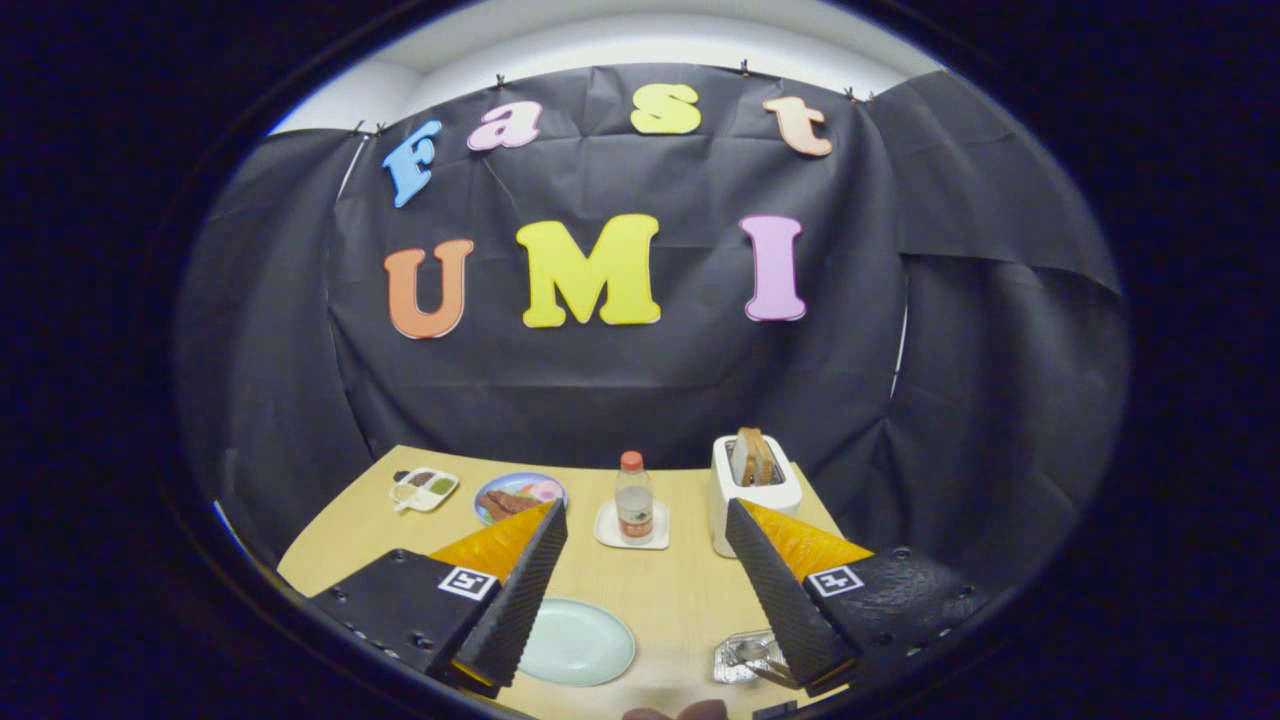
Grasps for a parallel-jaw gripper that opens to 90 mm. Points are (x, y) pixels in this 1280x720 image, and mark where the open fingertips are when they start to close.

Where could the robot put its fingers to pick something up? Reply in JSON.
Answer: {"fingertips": [[611, 464], [656, 473]]}

